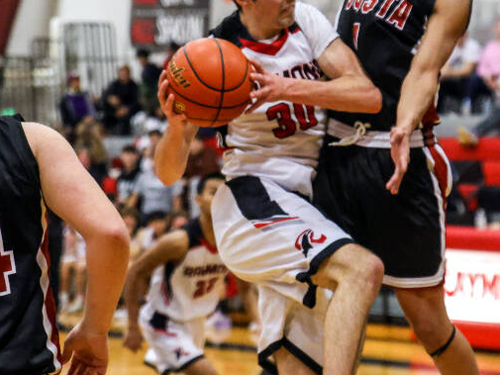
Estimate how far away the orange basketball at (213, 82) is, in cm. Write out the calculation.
Endpoints: (208, 36), (208, 126)
Actual span ≈ 26.0 cm
Span in pixels = 126 - 36 = 90 px
Focal length ≈ 1350 px
Distance from the camera = focal length * actual span / span in pixels = 1350 * 26.0 / 90 = 390.0 cm
